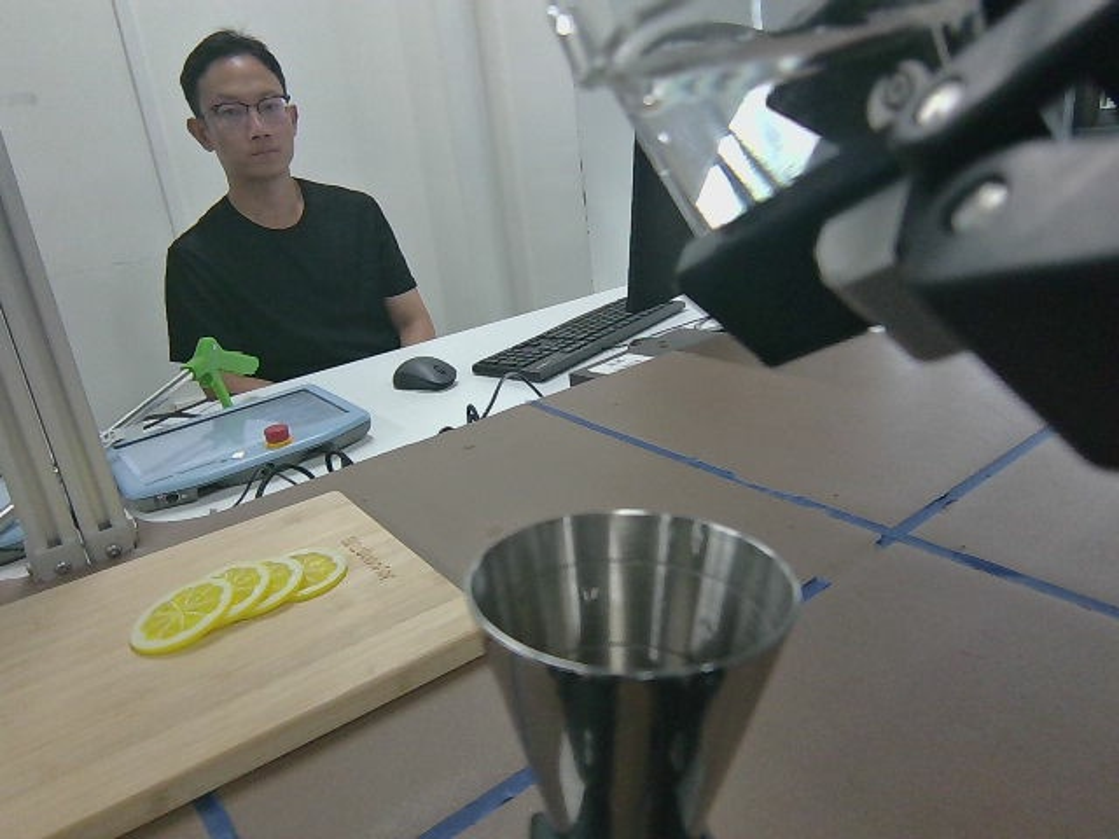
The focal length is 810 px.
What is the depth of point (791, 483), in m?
0.59
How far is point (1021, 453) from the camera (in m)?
0.59
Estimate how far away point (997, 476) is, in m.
0.56
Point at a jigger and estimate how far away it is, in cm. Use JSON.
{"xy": [635, 624], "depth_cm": 14.3}
